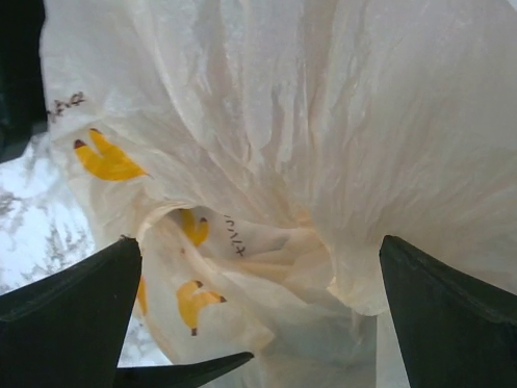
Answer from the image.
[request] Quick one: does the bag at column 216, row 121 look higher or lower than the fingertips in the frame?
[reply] higher
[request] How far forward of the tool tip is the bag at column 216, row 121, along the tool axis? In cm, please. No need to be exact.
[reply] 6 cm
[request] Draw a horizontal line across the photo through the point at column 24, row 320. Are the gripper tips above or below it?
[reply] above
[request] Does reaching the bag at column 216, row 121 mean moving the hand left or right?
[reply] left
